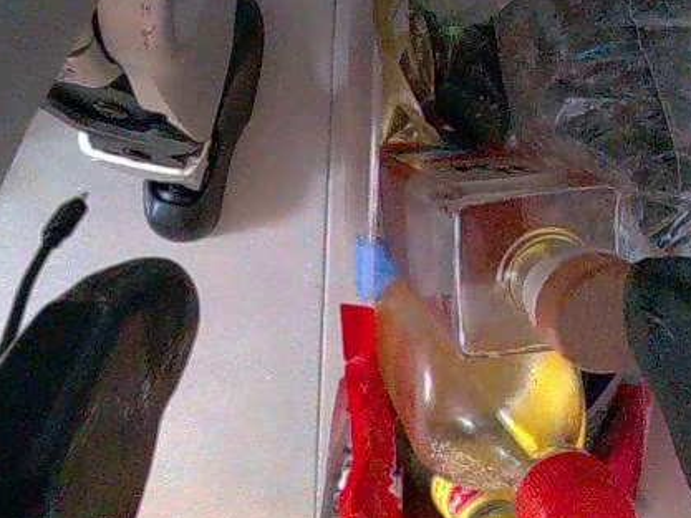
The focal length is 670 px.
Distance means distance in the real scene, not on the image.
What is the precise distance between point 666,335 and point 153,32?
0.171m

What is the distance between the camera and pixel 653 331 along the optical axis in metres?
0.097

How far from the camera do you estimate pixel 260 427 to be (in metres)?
0.659

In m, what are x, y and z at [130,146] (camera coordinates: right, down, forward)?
(-0.113, -0.059, 0.346)

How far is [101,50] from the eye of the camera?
0.719 ft

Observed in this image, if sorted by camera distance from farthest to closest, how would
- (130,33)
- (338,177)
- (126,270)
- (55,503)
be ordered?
(338,177), (130,33), (126,270), (55,503)

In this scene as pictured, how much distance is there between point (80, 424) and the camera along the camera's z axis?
6.2 cm

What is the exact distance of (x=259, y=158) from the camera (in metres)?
0.597

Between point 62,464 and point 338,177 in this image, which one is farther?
point 338,177

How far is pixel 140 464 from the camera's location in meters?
0.081

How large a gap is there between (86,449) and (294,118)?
558 millimetres

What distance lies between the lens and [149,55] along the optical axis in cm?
21.1

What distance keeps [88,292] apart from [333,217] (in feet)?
1.799

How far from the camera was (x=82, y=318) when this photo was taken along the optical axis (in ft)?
0.239

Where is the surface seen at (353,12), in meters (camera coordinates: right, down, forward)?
(0.007, -0.218, 0.588)

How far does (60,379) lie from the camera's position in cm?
6.4

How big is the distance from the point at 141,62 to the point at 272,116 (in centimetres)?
38.8

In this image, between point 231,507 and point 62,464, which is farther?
point 231,507

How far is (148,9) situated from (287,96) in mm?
406

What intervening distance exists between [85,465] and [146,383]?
20 millimetres

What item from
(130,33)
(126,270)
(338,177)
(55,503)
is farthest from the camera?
(338,177)

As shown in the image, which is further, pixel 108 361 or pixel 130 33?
pixel 130 33

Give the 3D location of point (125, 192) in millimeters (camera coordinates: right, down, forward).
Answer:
(-194, -58, 581)
